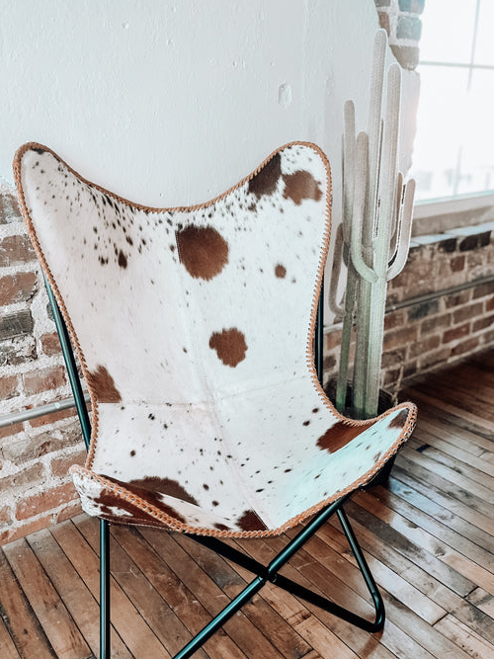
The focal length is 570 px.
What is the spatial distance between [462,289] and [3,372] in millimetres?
1954

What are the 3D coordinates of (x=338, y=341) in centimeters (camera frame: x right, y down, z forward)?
(33, 4, 210)

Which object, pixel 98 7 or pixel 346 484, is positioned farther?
pixel 98 7

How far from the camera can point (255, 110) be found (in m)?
1.63

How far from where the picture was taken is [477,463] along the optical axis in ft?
6.39

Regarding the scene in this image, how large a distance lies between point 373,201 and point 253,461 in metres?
0.85

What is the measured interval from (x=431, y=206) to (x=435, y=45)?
0.63m

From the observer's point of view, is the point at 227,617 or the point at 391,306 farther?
the point at 391,306

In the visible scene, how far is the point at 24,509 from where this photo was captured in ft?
5.22

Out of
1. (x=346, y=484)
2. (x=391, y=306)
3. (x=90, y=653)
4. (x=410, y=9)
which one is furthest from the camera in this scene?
(x=391, y=306)

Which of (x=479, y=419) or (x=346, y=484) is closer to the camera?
(x=346, y=484)

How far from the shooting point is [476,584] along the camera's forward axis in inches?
57.2

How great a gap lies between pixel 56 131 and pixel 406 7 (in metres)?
1.28

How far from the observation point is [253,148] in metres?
1.66

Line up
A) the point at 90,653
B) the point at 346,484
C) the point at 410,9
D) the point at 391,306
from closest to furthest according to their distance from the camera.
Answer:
the point at 346,484 < the point at 90,653 < the point at 410,9 < the point at 391,306

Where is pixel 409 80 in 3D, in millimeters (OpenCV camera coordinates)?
(565, -867, 2010)

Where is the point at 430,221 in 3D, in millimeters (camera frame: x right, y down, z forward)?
(772, -454, 2431)

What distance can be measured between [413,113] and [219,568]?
5.37 ft

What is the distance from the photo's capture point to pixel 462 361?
2735mm

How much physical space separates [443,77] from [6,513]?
7.51ft

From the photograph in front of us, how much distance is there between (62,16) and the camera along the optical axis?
4.19ft

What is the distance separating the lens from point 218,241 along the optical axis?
1.43 m

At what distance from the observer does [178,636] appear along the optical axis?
4.27 ft
